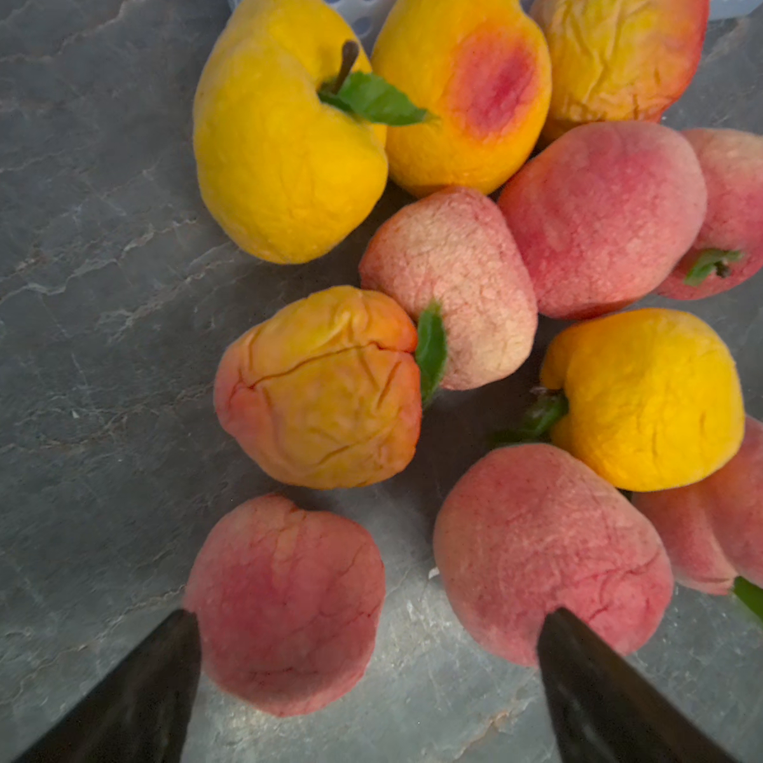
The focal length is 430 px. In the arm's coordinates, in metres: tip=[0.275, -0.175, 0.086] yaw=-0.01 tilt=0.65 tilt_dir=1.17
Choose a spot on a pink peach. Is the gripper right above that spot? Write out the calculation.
Pink peach: at (285, 604)
Spot straight below the gripper: (340, 586)
Gap right in the picture ≈ -0.016 m
Gap up in the picture ≈ -0.002 m
Picture right, in the arm's axes = (cos(yaw), sin(yaw)) = (cos(-0.01), sin(-0.01)) = (1.000, -0.010)
Picture up, in the arm's axes = (-sin(yaw), cos(yaw)) = (0.010, 1.000)
Move = gap right * picture right + gap up * picture up = -0.016 * (1.000, -0.010) + (-0.002) * (0.010, 1.000) = (-0.016, -0.002) m
Goal = tip + move = (0.275, -0.175) + (-0.016, -0.002) = (0.259, -0.177) m
Length of the move = sqrt((-0.016)^2 + (-0.002)^2) = 0.016 m
Lined up (within 0.02 m)? 0.016 < 0.02, so yes
